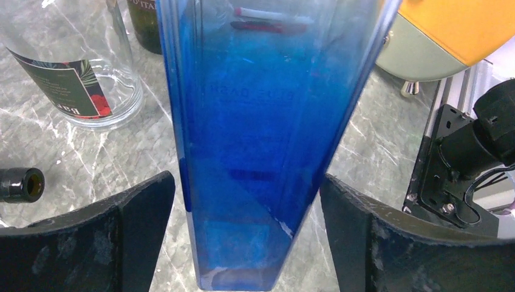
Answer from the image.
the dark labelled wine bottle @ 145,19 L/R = left
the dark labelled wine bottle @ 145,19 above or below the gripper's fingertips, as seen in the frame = above
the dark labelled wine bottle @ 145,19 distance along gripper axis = 9.4 inches
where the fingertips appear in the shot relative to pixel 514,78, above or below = below
